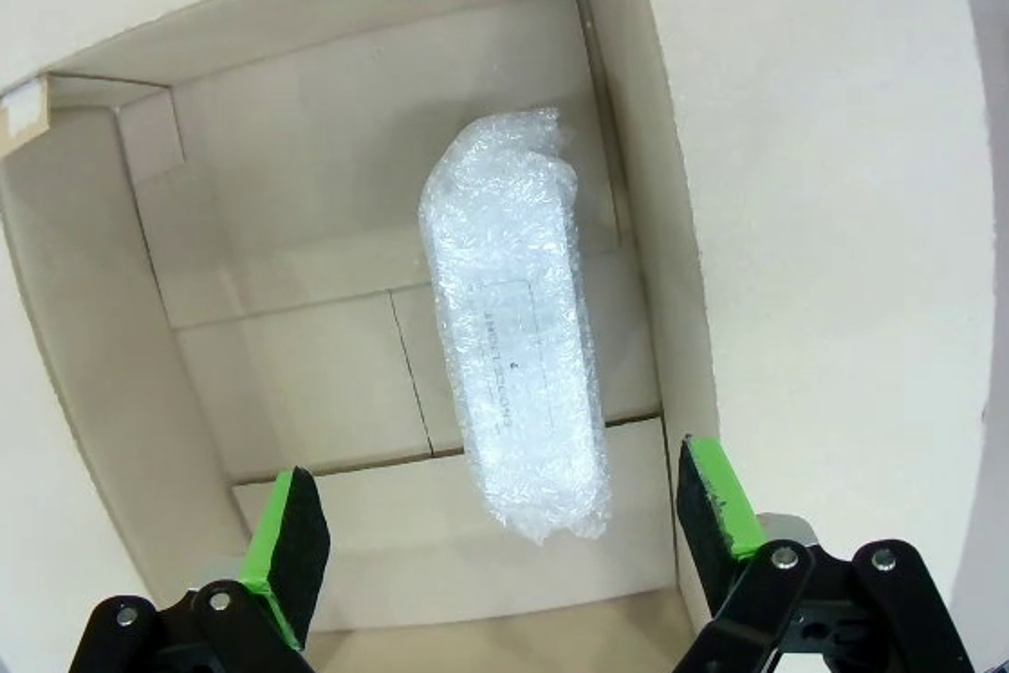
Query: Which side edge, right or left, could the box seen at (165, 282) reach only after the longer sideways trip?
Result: right
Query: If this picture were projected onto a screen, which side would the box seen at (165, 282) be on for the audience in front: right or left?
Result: left
